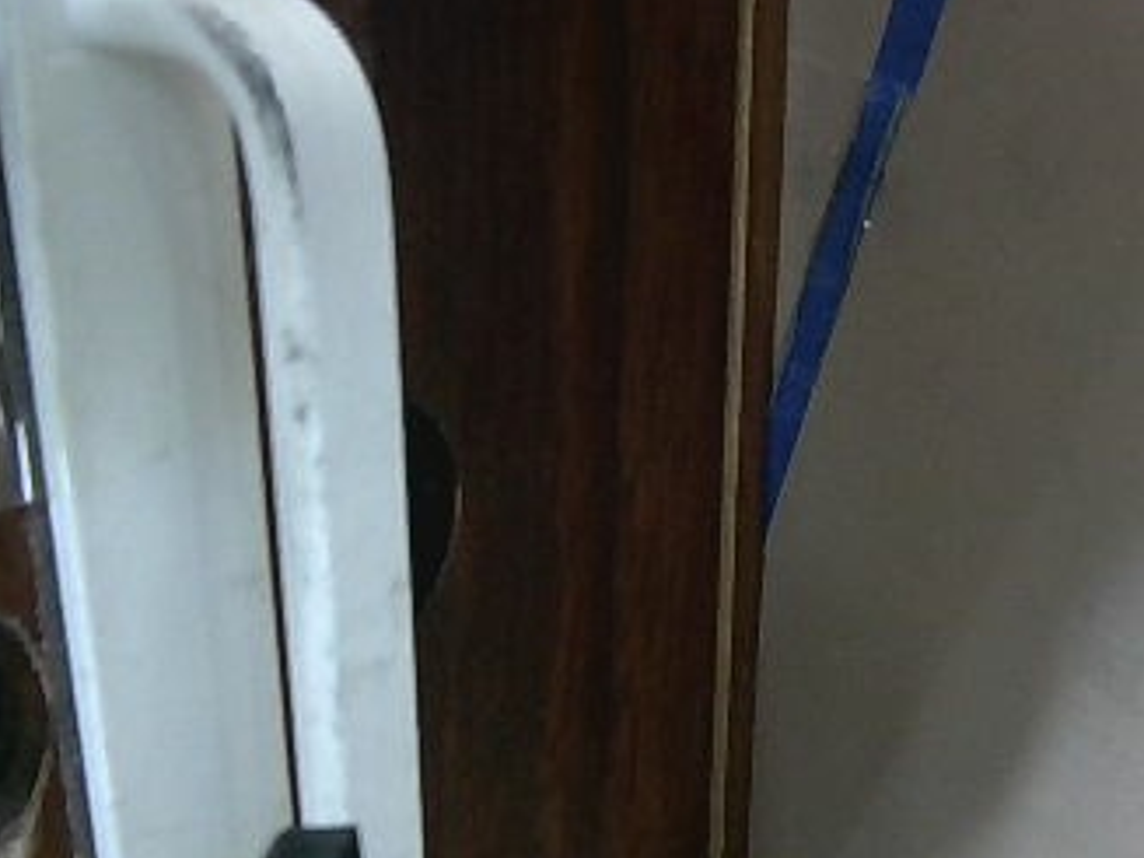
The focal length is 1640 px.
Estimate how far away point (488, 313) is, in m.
0.25
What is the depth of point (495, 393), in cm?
25.6
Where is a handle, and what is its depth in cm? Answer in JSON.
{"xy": [124, 40], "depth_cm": 16.5}
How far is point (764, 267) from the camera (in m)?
0.31
